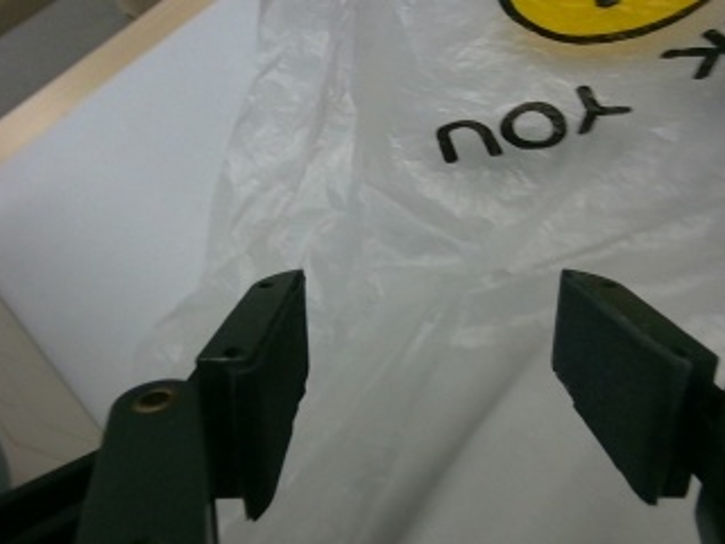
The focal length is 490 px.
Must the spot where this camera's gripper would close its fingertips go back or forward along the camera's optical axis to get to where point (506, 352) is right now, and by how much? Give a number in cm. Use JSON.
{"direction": "forward", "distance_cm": 5.5}

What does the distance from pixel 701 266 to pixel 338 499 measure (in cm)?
14.7

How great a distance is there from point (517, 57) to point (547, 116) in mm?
43

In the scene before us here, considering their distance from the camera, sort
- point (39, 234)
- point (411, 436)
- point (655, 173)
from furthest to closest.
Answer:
point (39, 234) → point (655, 173) → point (411, 436)

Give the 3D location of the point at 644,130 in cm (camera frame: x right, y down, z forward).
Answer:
(11.8, -5.9, 19.8)

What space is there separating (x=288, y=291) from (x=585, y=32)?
21.7cm

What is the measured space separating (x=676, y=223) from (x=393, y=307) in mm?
110

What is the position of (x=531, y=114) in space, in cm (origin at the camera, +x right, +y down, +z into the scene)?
(7.7, -7.1, 21.8)

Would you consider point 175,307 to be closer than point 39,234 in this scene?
Yes

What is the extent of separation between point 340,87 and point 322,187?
6.8cm

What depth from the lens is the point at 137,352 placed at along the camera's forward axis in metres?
0.211

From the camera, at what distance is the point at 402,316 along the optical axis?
0.610 ft

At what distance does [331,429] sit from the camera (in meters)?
0.171

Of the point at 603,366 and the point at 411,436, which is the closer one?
the point at 603,366

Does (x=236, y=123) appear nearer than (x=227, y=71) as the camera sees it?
Yes

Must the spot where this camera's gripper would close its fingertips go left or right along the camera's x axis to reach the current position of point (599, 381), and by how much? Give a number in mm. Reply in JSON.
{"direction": "right", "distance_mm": 26}

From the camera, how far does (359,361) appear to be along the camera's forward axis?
0.596 feet

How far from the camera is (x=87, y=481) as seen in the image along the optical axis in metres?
0.064

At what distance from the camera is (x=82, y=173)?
0.944 ft

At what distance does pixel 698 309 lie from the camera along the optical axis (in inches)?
6.19

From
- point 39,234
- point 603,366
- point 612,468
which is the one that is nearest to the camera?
point 603,366

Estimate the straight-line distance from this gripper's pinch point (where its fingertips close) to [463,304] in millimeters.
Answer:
72

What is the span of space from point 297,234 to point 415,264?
0.057m

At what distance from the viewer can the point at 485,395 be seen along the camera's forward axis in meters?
0.163

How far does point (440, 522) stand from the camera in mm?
148

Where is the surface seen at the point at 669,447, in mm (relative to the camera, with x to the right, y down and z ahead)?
(45, 26, 69)

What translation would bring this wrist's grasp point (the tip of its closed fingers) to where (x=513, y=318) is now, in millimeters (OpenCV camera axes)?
(38, 9, 61)
